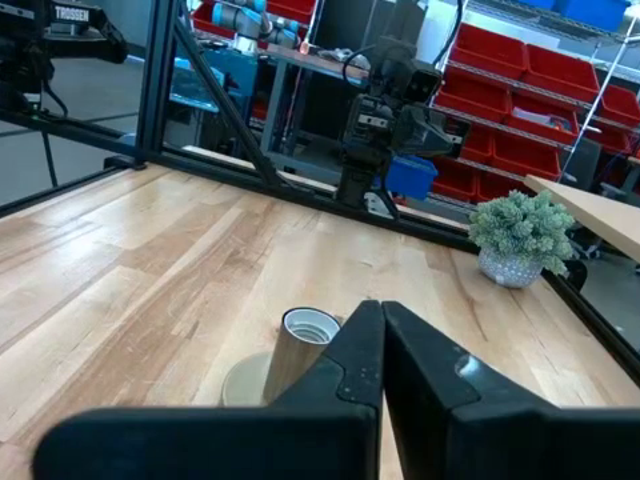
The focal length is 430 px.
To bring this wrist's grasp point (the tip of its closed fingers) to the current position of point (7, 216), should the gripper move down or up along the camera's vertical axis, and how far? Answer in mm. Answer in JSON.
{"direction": "up", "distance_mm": 41}

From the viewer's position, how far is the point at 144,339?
0.33 meters

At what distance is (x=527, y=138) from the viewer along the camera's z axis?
2.47 m

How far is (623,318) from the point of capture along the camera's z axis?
212.9cm

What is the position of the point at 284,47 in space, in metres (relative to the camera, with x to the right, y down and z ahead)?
(-0.179, -0.984, 2.193)

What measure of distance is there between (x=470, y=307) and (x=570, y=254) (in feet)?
0.52

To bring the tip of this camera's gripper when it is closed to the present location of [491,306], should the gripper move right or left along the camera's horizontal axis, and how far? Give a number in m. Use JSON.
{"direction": "right", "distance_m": 0.195}

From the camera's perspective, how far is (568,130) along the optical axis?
2.46 metres

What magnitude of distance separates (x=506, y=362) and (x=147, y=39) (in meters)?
0.64

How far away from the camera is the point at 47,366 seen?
28.5 centimetres

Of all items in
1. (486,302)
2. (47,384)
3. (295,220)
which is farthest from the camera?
(295,220)

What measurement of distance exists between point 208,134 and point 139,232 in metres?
2.06

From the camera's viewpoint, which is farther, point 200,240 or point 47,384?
point 200,240

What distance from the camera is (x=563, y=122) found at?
2464 mm

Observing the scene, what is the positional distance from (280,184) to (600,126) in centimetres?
275.8

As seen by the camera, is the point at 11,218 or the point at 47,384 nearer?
the point at 47,384

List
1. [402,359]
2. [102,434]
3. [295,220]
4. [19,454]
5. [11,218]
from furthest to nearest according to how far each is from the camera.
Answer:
[295,220] → [11,218] → [19,454] → [402,359] → [102,434]

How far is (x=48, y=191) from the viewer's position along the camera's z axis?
1.662 ft

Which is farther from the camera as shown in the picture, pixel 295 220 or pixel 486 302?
pixel 295 220

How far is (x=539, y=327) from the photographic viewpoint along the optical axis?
50.1 centimetres

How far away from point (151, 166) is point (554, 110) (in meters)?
2.51

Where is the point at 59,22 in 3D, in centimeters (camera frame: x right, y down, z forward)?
(-41.5, -34.7, 69.3)

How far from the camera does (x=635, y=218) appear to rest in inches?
36.31

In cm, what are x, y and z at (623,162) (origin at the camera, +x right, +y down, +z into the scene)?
(203.7, -52.4, 277.7)

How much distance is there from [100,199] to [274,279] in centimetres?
24.6

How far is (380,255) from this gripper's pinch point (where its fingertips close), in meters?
0.47

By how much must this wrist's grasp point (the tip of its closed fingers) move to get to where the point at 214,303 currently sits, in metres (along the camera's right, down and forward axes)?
(-0.109, 0.038, 0.277)
